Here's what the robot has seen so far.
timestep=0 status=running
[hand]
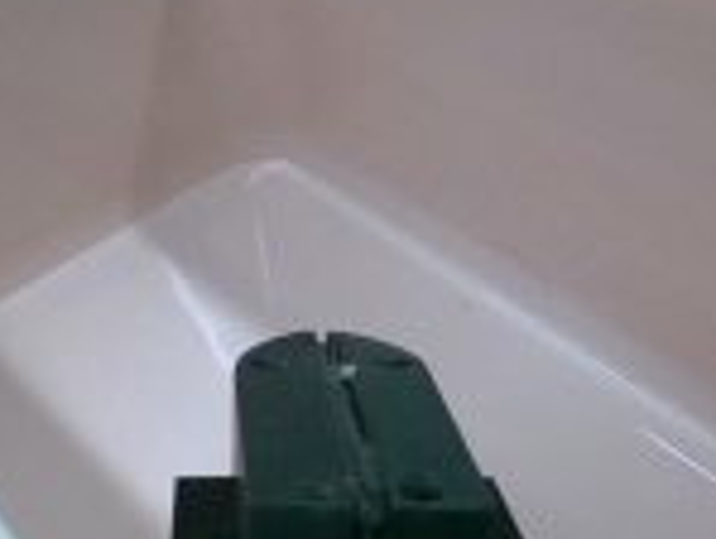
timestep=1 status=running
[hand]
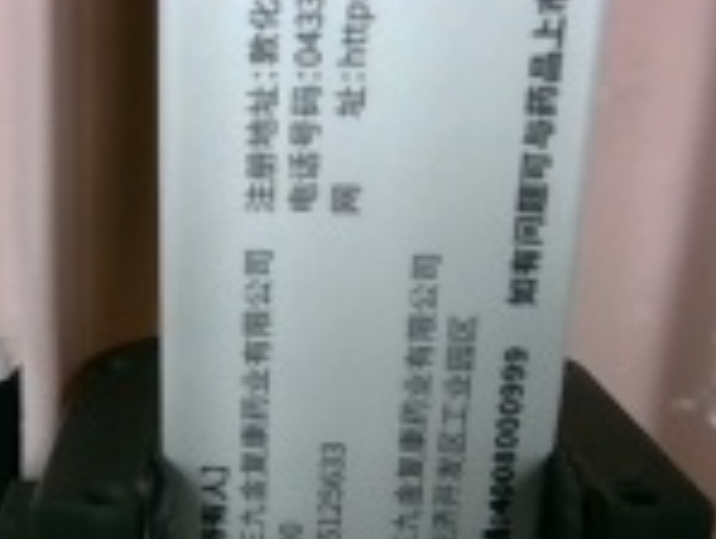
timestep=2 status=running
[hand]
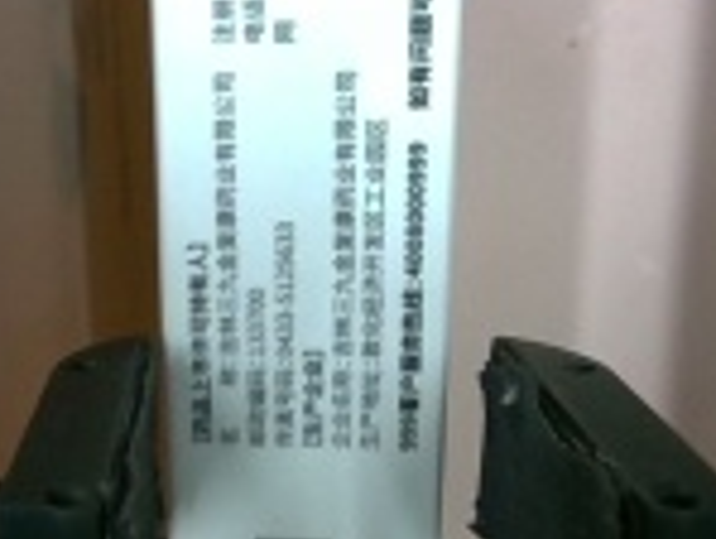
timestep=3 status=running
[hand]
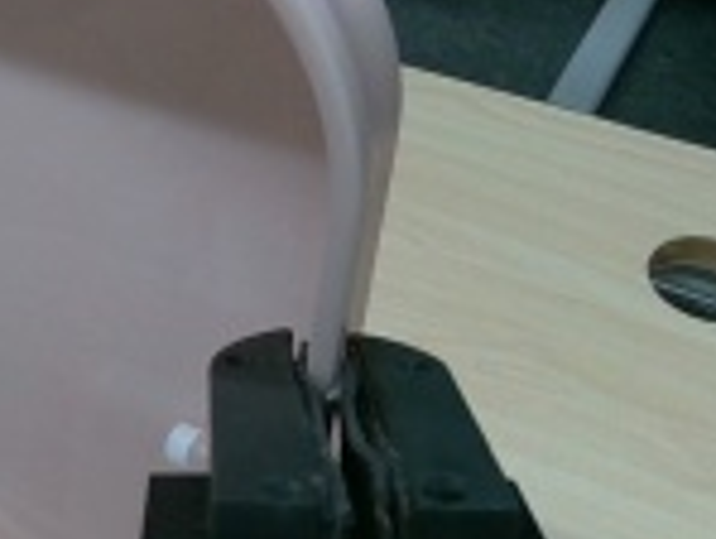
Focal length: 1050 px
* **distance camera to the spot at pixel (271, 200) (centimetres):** 13.3
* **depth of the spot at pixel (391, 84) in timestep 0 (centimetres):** 27.1
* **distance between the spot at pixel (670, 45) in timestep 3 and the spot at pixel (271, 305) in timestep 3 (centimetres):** 164.4
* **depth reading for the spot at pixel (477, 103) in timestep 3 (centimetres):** 53.2
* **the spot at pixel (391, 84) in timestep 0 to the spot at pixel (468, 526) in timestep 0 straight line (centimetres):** 20.3
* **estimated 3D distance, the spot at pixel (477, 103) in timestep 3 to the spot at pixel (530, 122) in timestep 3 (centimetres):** 2.8
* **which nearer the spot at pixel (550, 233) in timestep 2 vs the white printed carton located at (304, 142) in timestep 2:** white printed carton located at (304, 142) in timestep 2
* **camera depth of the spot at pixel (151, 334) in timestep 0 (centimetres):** 28.1
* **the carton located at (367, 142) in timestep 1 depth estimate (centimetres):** 6.6
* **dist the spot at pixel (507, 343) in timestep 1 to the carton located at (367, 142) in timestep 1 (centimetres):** 1.7
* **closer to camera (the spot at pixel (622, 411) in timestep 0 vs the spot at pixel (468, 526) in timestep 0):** spot at pixel (468, 526) in timestep 0
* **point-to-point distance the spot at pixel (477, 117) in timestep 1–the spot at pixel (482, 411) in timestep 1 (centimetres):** 2.0
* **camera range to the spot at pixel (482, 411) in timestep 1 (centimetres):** 7.3
